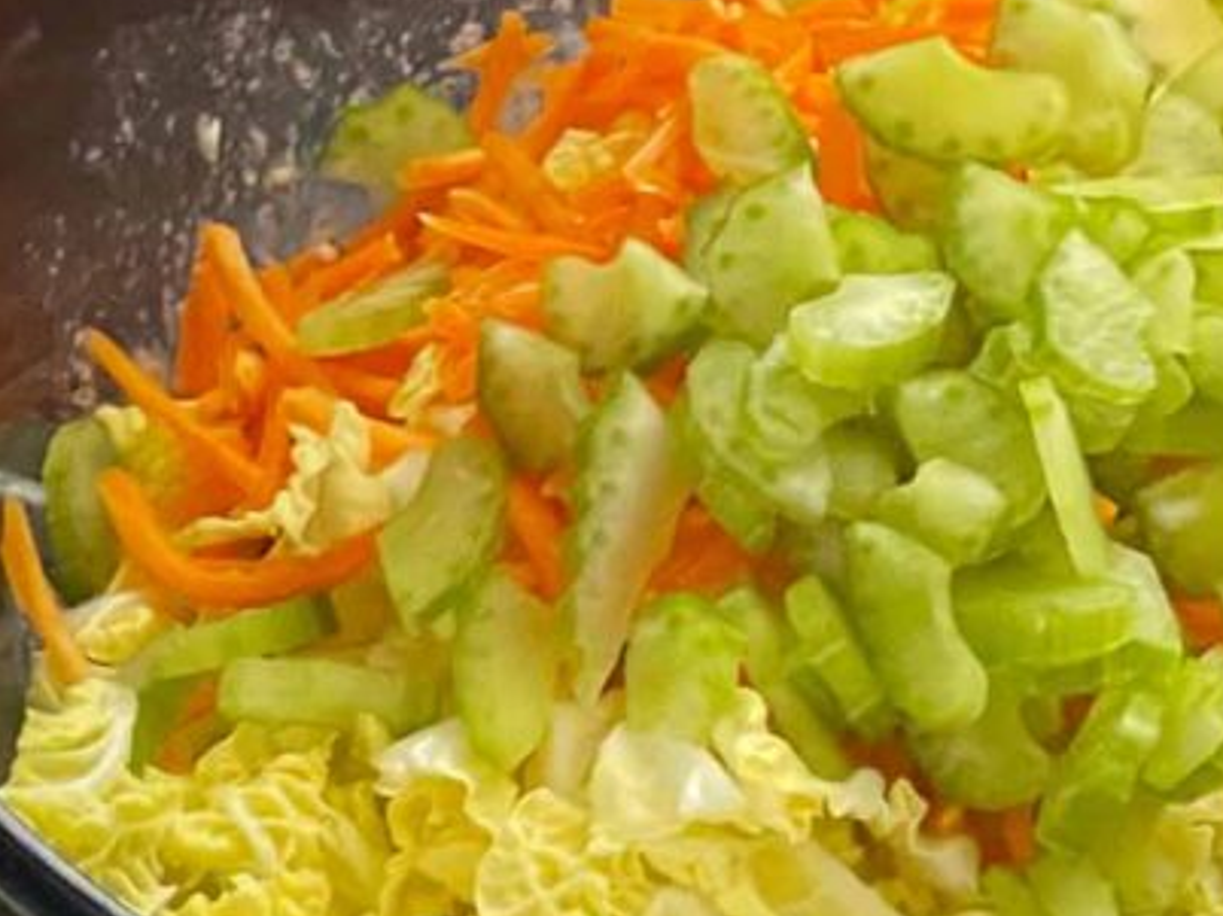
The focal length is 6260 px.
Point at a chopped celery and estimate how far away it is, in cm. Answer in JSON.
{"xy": [616, 527], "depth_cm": 64.0}
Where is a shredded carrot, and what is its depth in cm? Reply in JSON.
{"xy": [211, 570], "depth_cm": 65.8}
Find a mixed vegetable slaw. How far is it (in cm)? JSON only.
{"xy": [987, 558], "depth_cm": 63.5}
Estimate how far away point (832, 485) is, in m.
0.639
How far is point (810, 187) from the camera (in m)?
0.657
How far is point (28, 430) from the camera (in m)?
0.689
